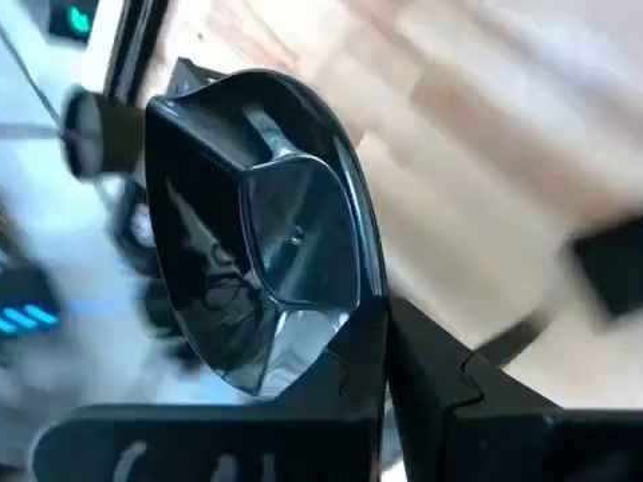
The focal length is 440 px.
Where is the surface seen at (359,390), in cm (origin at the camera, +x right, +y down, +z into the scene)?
(0.6, 2.1, 6.1)

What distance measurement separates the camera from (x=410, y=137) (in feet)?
1.205

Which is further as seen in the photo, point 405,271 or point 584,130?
point 405,271

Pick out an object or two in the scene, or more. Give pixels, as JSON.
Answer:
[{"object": "glossy black mini plate", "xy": [272, 255]}]

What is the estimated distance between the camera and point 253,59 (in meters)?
0.488

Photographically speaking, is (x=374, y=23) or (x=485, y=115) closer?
(x=485, y=115)

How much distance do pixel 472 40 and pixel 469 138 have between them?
7.4 centimetres

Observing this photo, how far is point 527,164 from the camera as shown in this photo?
0.307m

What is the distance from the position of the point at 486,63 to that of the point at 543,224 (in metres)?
0.129

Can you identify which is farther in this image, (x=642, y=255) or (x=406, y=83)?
(x=406, y=83)

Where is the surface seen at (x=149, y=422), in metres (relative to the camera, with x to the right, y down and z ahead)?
(-0.014, 0.015, 0.035)

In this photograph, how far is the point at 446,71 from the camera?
0.342 m

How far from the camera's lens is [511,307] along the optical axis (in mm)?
321

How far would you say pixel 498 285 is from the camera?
1.069 feet

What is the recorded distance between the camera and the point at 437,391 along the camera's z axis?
2.51 inches

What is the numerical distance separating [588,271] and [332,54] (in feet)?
0.967

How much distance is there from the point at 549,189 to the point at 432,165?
9.6 centimetres

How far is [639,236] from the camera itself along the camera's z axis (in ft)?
0.841
